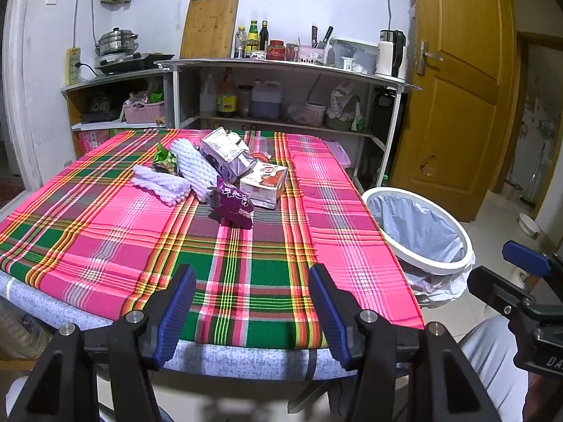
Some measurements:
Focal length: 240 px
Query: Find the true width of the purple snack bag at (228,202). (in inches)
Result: My estimate is 1.4in.
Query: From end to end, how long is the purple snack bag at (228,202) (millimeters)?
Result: Somewhere around 54mm.
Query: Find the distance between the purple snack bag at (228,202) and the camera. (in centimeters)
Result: Maybe 26.9cm.
